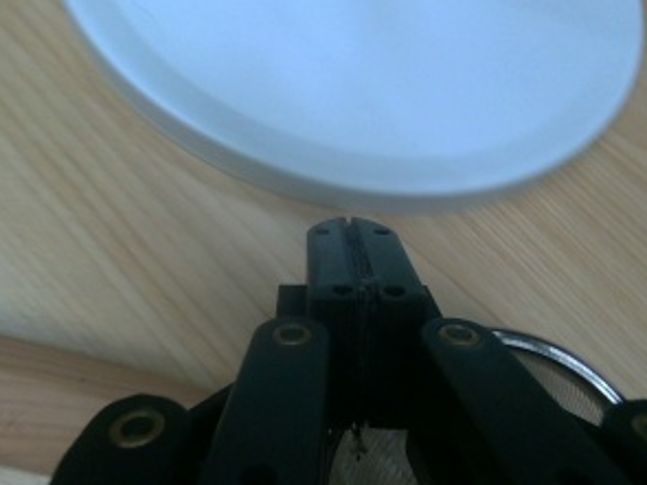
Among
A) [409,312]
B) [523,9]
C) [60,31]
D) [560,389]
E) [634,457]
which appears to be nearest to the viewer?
[634,457]

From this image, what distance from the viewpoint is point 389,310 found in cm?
8.0

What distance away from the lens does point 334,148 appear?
13.3cm

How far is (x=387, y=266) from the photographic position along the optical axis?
0.089 meters

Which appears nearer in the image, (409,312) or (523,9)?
(409,312)

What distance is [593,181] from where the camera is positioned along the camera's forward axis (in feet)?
0.534

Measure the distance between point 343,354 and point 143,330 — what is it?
5.8 cm

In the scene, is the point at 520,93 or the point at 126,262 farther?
the point at 520,93

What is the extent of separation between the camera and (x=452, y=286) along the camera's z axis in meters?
0.139

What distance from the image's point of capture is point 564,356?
0.132 meters

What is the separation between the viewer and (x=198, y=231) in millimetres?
126

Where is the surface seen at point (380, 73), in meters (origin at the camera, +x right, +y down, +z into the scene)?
(0.017, -0.052, 0.146)

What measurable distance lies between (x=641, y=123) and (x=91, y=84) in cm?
18.6

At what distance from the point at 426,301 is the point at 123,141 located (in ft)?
0.312

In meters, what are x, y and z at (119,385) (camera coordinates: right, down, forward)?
(-0.047, 0.033, 0.108)

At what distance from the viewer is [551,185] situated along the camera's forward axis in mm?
159

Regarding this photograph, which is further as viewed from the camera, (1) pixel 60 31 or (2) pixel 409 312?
(1) pixel 60 31

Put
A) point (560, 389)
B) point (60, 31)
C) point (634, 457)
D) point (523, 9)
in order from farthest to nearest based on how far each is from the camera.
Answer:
point (523, 9) > point (60, 31) > point (560, 389) > point (634, 457)

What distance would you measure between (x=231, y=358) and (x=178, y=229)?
3.7cm

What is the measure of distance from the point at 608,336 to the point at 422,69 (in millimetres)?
98

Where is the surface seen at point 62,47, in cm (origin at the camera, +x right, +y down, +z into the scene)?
(-7.7, -5.7, 13.5)

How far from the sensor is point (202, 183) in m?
0.131

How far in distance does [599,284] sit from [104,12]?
166 millimetres
